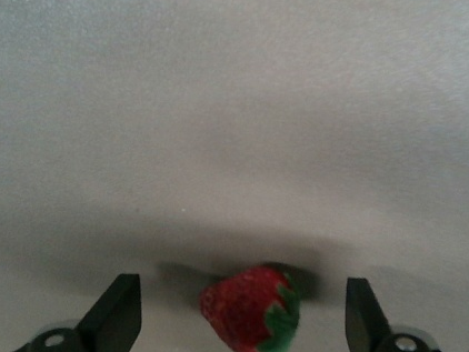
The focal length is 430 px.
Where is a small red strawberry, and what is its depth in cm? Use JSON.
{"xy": [250, 308], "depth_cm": 14.5}
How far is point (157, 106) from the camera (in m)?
0.149
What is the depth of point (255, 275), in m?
0.153
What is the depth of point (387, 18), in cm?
14.3
